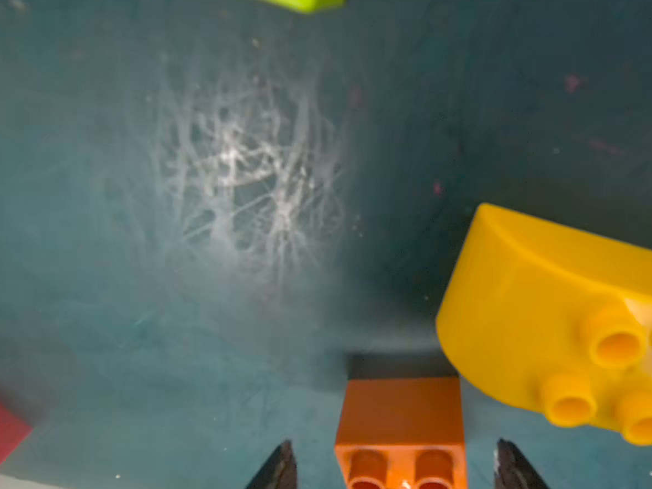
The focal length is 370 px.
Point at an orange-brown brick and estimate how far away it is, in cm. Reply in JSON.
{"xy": [401, 435], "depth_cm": 9.1}
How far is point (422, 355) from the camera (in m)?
0.100
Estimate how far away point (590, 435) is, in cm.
11.0
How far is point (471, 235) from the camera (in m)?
0.077
